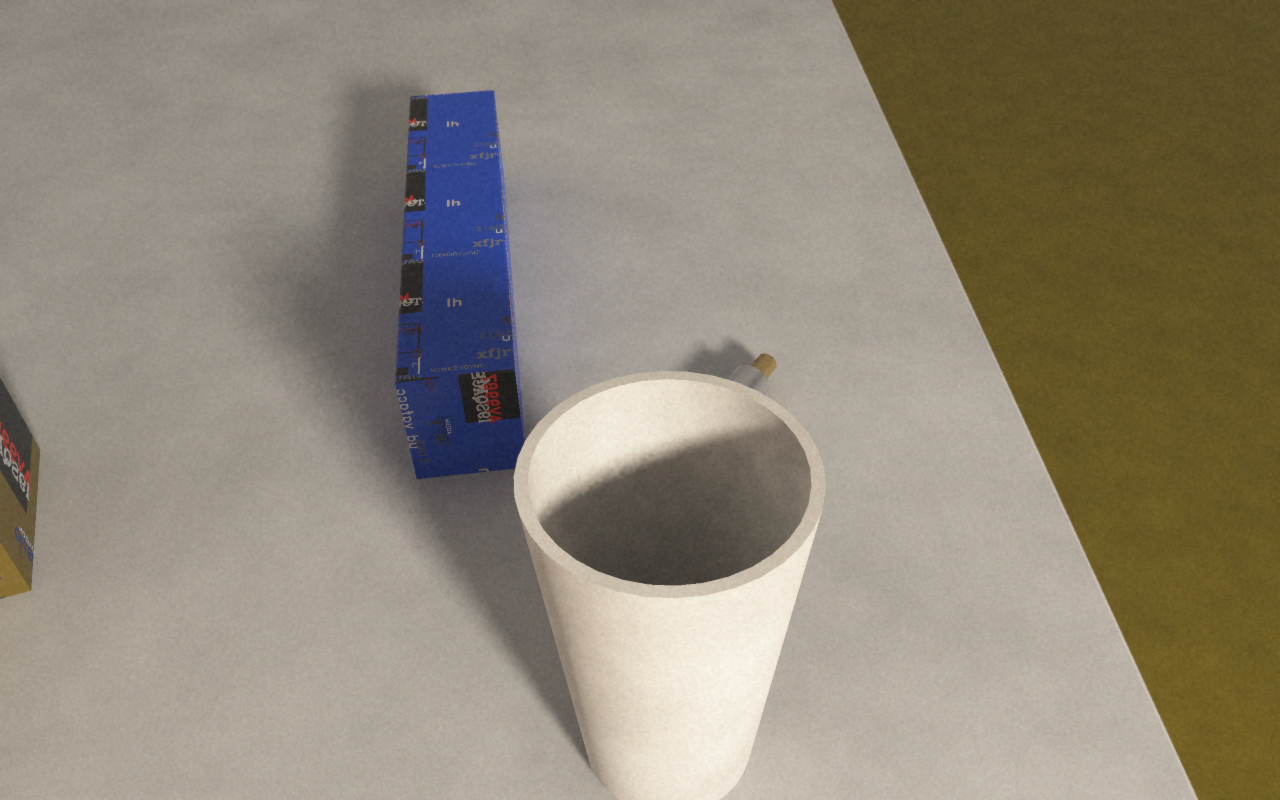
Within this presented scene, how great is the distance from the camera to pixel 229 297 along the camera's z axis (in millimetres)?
455

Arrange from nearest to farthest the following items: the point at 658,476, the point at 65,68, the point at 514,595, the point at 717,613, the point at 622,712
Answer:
1. the point at 717,613
2. the point at 622,712
3. the point at 658,476
4. the point at 514,595
5. the point at 65,68

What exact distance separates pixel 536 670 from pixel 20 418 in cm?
20.8

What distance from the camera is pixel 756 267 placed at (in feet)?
1.527

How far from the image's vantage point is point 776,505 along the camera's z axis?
0.252m

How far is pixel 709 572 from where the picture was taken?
285 mm

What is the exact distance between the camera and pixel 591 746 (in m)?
0.275

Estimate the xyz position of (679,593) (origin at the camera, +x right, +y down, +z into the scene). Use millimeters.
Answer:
(8, 37, 204)

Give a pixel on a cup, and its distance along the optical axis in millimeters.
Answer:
(671, 520), 277 millimeters

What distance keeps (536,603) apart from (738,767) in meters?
0.086

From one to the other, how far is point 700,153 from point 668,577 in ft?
0.996

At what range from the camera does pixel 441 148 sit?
1.491 feet

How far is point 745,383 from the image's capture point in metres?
0.388

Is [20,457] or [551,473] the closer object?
[551,473]

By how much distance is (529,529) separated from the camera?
0.217 m

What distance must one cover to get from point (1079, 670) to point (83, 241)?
448 millimetres

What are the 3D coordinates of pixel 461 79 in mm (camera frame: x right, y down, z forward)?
(-101, -181, 604)

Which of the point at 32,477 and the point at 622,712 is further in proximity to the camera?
the point at 32,477
